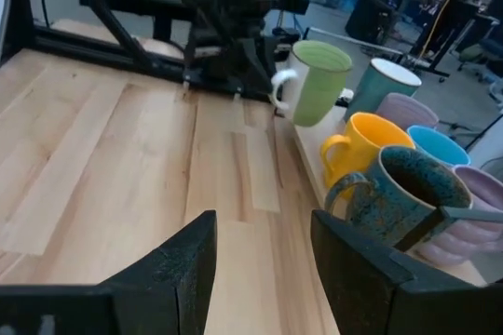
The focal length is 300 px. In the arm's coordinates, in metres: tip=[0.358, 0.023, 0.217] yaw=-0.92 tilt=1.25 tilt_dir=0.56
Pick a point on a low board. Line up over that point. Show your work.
Low board: pixel (308, 153)
Where the gripper would land: below the picture
Error right in the picture ≈ 0.153 m
Error up in the picture ≈ 0.321 m
Picture right, in the arm's axes = (cos(yaw), sin(yaw)) = (cos(-0.92), sin(-0.92)) = (0.606, -0.796)
Picture up, in the arm's axes = (-sin(yaw), cos(yaw)) = (0.796, 0.606)
Move = error right × picture right + error up × picture up = 0.153 × (0.606, -0.796) + 0.321 × (0.796, 0.606) = (0.348, 0.073) m
Target = tip + move = (0.358, 0.023) + (0.348, 0.073) = (0.706, 0.096) m
Length of the move = √(0.348² + 0.073²) = 0.356 m
Already lined up (within 0.02 m)? 0.356 ≥ 0.02, so no
